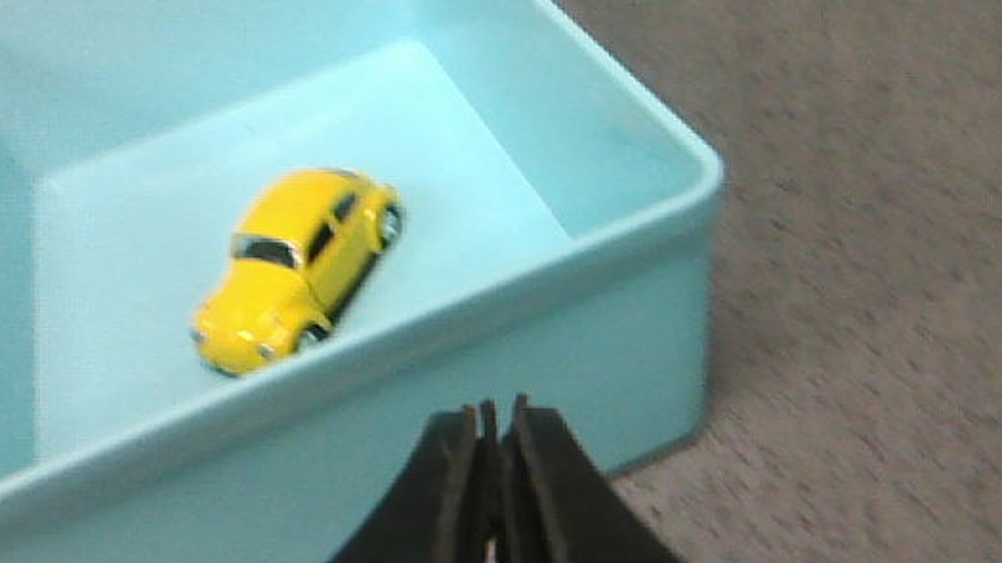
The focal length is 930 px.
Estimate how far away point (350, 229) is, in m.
0.367
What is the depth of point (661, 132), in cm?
25.2
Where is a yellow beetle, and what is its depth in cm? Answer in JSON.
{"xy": [306, 245], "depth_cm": 34.9}
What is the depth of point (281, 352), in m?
0.335
